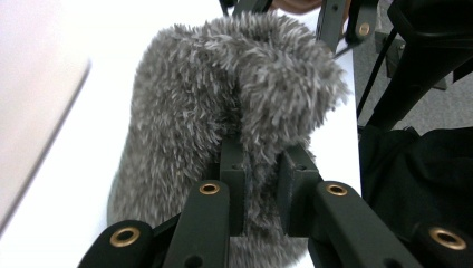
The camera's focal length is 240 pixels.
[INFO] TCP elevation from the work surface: 11.8 cm.
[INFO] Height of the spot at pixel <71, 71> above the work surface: 2.3 cm.
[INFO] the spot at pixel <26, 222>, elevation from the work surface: 0.0 cm.
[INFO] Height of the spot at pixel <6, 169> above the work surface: 2.9 cm.
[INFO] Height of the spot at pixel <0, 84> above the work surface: 7.3 cm.
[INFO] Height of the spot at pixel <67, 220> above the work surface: 0.0 cm.
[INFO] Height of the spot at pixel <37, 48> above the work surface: 6.6 cm.
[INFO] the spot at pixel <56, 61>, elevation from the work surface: 4.4 cm.
